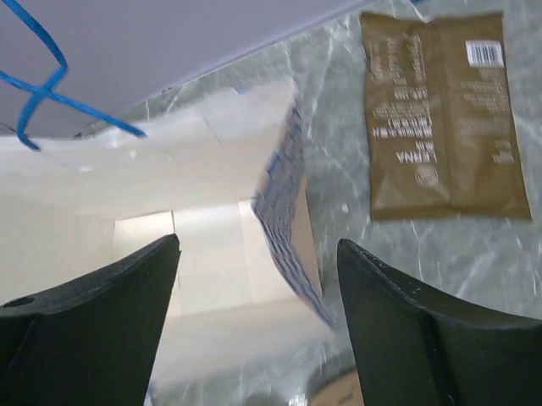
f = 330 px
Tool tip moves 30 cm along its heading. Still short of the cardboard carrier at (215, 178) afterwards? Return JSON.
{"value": false}
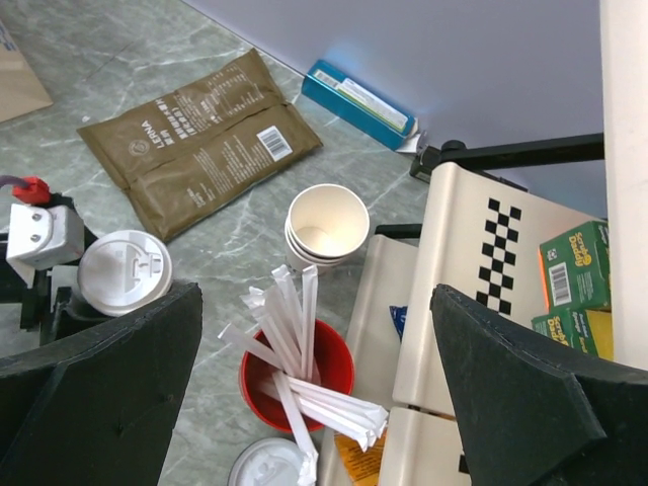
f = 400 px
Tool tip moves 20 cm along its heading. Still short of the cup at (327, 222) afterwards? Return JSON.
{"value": true}
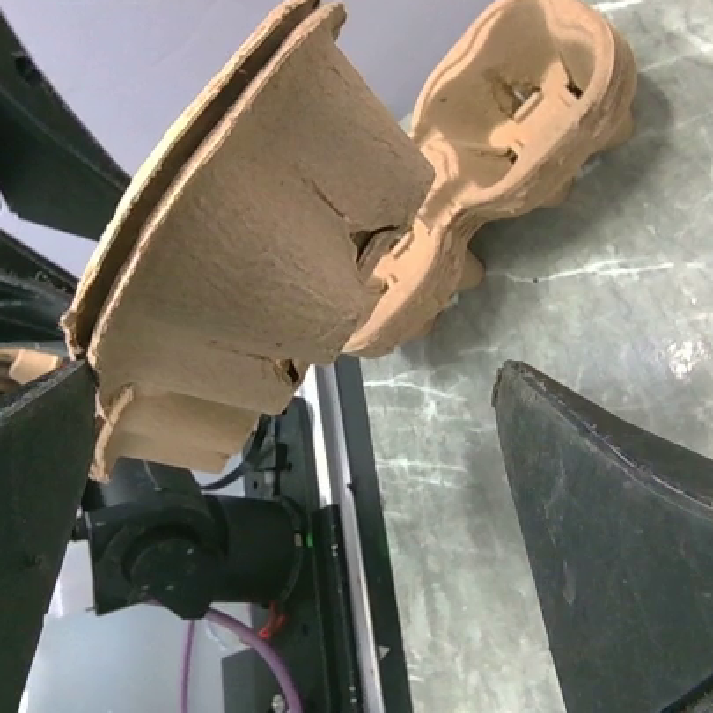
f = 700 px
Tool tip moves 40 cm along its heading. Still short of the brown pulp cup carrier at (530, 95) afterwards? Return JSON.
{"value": false}
